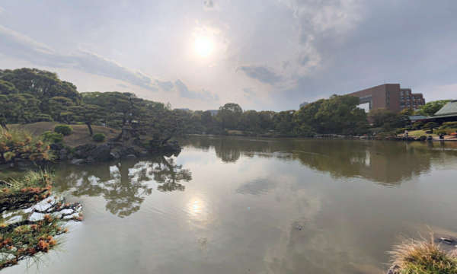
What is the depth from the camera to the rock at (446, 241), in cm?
380.9
